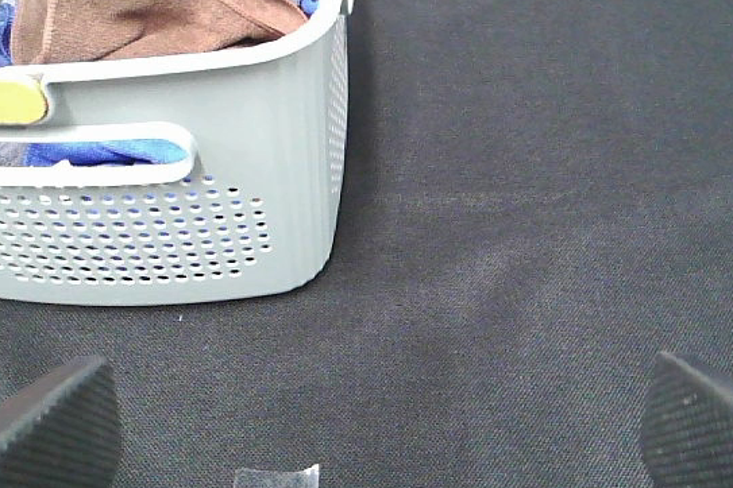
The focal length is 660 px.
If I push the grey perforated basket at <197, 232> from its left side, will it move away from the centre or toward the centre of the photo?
toward the centre
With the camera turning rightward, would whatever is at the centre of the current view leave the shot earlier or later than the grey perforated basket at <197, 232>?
later
